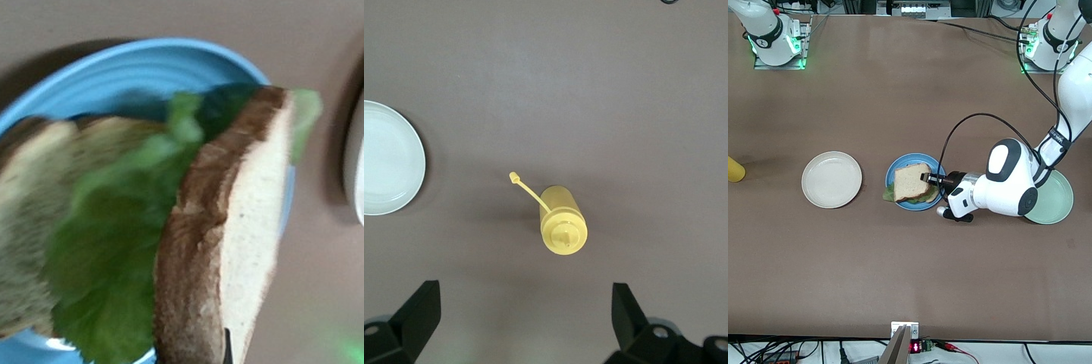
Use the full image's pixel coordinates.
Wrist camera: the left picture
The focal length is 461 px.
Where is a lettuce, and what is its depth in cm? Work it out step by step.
Pixel: (124, 248)
Edges: (78, 348), (180, 94)
Apparent size = sqrt((180 - 78)^2 + (348 - 94)^2) = 274 px
Physical size ≈ 10.8 cm
Distance from the camera = focal length * physical size / apparent size = 461 * 10.8 / 274 = 18.2 cm
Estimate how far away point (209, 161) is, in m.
0.14
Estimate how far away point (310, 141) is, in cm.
32.5
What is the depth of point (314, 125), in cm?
32.2
